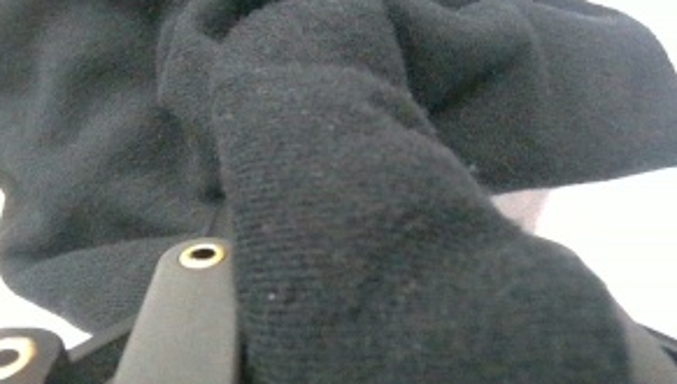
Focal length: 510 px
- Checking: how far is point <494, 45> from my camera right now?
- 106 mm.
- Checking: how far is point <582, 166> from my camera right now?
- 109 mm.
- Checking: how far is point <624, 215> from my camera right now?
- 187 mm.
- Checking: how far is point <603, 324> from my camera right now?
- 51 mm.
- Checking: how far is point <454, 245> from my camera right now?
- 58 mm.
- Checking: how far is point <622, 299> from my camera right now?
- 170 mm.
